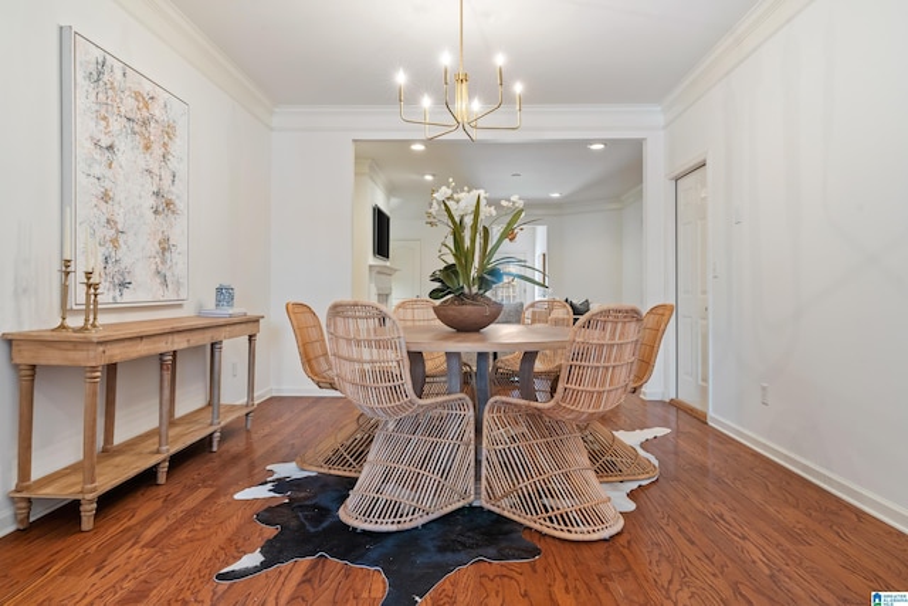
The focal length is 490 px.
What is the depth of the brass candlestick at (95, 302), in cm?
195.3
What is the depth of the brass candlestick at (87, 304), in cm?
194.6
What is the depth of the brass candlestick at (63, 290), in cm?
194.4
